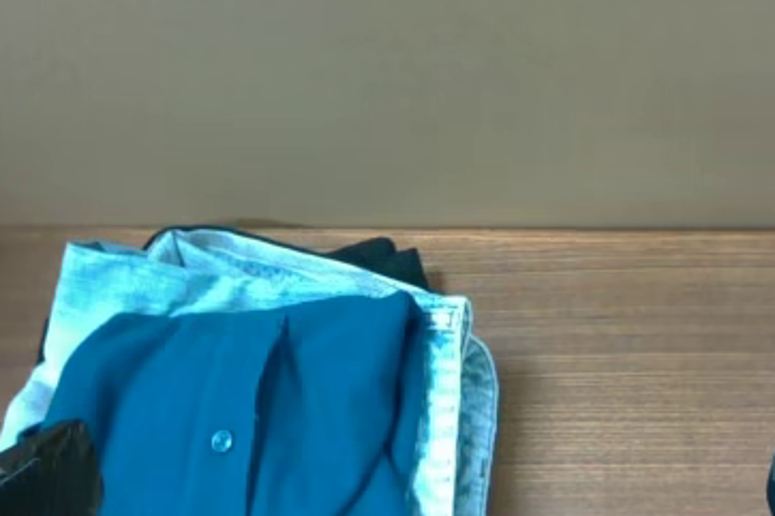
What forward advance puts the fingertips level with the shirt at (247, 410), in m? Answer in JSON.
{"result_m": 0.193}

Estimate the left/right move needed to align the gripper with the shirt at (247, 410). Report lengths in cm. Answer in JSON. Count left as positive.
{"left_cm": 9.5}

